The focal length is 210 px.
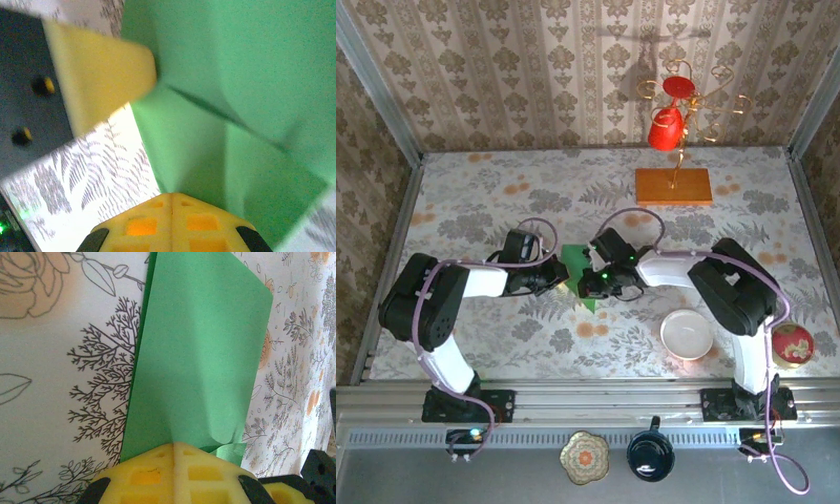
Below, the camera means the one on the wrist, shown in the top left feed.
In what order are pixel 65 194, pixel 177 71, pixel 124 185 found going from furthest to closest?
1. pixel 65 194
2. pixel 124 185
3. pixel 177 71

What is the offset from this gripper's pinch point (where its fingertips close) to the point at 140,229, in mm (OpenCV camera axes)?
(-12, 1, -21)

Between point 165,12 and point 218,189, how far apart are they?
7.1 centimetres

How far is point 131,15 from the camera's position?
89 mm

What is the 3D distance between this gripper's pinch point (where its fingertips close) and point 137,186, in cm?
2.4

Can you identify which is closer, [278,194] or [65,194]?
[278,194]

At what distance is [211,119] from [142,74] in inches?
1.21

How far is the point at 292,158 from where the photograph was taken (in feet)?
0.20

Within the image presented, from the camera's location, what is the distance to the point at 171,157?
3.56 inches

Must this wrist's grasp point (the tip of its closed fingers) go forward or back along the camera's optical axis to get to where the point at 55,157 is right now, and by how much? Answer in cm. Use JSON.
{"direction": "forward", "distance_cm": 7.5}

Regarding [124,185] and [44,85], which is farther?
[124,185]

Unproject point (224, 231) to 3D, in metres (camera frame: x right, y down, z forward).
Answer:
(0.016, 0.031, 0.061)

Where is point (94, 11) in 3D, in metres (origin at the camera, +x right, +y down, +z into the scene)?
(-0.038, -0.058, 0.103)

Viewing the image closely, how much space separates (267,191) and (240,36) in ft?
0.17

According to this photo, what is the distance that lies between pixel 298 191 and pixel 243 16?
56 millimetres

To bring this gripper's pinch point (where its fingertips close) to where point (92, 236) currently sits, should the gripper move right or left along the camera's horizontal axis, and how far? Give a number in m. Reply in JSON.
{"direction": "left", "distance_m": 0.024}

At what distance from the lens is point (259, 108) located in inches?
2.53

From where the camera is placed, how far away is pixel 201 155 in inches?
3.18

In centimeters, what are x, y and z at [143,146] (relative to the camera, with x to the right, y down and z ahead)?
(-1.2, 1.0, 10.0)

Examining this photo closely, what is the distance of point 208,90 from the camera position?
0.242 feet

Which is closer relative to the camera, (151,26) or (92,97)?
(92,97)

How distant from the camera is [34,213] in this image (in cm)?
23.9

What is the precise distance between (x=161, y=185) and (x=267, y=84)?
0.06 meters

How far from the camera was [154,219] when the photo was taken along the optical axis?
7.0 cm

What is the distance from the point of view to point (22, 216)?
27.5cm

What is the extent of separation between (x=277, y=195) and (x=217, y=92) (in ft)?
0.13

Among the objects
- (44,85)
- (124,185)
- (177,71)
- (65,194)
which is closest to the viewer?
(44,85)
